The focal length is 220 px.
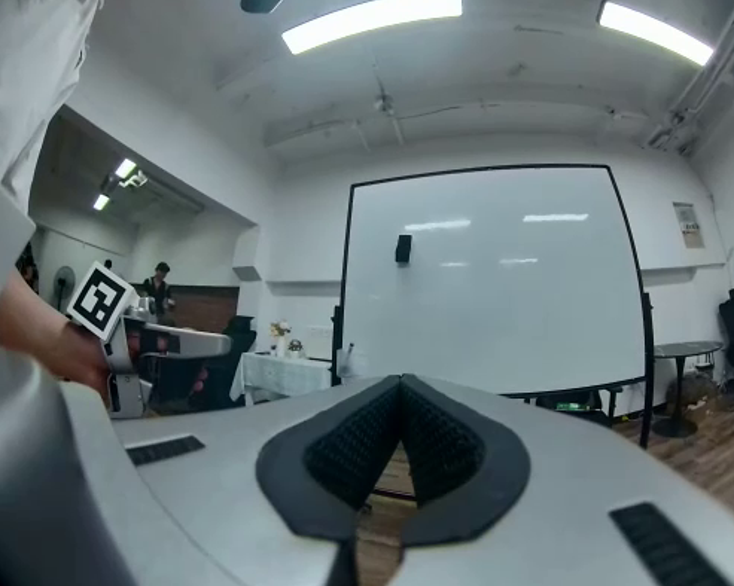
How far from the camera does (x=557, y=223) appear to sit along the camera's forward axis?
25.76 inches

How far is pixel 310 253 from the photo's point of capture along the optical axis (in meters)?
2.506

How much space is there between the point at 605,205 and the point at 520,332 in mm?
643

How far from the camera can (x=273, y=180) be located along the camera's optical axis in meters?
2.770

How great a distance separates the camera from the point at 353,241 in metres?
0.982

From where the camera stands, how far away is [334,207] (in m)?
2.478

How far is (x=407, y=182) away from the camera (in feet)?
3.043

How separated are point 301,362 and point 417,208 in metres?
1.437

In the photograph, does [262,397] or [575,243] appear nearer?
[575,243]

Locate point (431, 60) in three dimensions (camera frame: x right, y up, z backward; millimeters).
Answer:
(512, 2114, -1378)

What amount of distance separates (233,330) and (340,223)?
5.253 feet

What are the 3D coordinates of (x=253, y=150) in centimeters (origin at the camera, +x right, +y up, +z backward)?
(-146.1, 169.4, -238.8)

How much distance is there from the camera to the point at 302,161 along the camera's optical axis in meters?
2.801

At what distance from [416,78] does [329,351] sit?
2.648m

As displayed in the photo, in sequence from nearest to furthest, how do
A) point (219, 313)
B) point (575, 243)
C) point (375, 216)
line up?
1. point (575, 243)
2. point (375, 216)
3. point (219, 313)

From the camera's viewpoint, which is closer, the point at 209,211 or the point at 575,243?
the point at 575,243

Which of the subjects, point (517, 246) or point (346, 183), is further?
point (346, 183)

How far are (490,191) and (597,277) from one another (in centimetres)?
54.2

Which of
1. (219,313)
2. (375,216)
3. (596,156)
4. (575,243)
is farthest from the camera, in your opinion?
(219,313)

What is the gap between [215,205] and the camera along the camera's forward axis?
2.223 m

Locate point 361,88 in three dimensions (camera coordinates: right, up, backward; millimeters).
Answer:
(-134, 2078, -1795)

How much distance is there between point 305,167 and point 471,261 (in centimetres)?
280.6

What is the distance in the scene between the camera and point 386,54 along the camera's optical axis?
1.392 m
